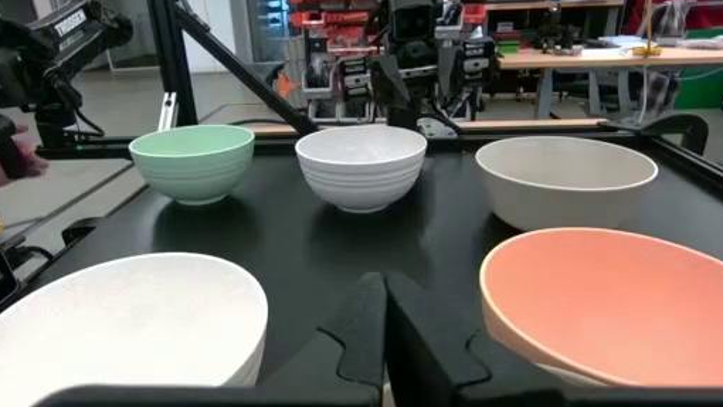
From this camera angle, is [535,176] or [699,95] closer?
[535,176]

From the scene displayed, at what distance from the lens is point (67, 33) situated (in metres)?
0.77

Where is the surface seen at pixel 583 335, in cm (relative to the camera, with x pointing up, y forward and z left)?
(-8.6, 30.6, -14.4)

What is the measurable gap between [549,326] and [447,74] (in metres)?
0.33

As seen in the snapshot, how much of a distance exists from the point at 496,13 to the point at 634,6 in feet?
3.68

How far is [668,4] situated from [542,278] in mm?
3389

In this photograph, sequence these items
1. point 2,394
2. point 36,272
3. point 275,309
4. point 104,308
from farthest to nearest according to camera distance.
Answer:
1. point 36,272
2. point 275,309
3. point 104,308
4. point 2,394

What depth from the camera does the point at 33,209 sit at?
2748 mm

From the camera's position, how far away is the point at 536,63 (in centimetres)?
231.8

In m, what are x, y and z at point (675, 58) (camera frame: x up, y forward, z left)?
(0.666, 2.207, -1.445)

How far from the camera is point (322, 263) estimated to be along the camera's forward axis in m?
0.43

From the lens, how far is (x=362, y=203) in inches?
19.61

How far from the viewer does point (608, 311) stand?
30.7 cm

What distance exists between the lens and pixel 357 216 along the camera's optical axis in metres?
0.53

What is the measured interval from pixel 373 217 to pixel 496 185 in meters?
0.14

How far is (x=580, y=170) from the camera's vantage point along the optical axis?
1.764 feet

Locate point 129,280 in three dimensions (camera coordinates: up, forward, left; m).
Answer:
(-0.050, 0.293, 0.153)

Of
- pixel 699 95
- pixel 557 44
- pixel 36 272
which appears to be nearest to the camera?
pixel 36 272

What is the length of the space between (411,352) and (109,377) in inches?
10.28

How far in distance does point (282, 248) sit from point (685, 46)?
9.105 feet

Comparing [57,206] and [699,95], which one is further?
[699,95]

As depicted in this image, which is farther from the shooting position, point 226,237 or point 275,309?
point 226,237

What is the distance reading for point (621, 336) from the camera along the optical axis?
29.9cm
